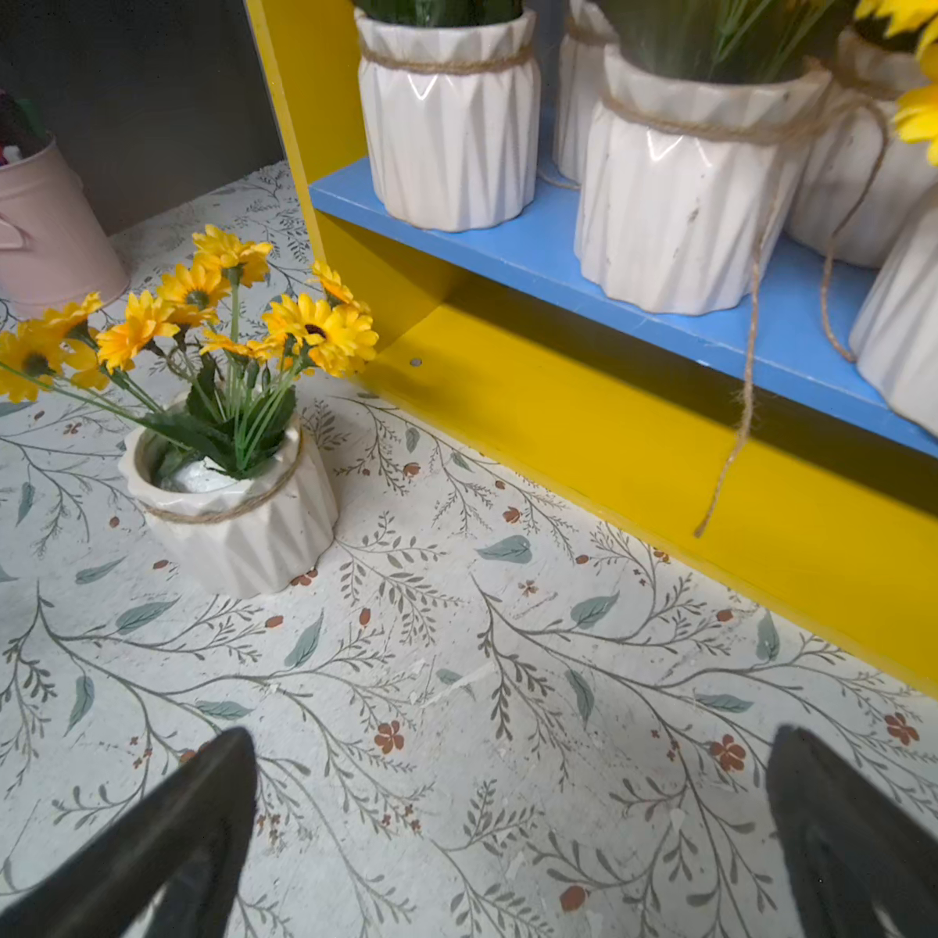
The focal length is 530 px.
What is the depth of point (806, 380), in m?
0.212
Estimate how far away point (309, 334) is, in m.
0.223
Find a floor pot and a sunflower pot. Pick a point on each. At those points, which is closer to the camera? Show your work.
Floor pot: pixel (682, 200), depth ≈ 20.1 cm
Sunflower pot: pixel (453, 125), depth ≈ 25.2 cm
Comparison: 20.1 < 25.2
Closer: floor pot
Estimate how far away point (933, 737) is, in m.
0.263
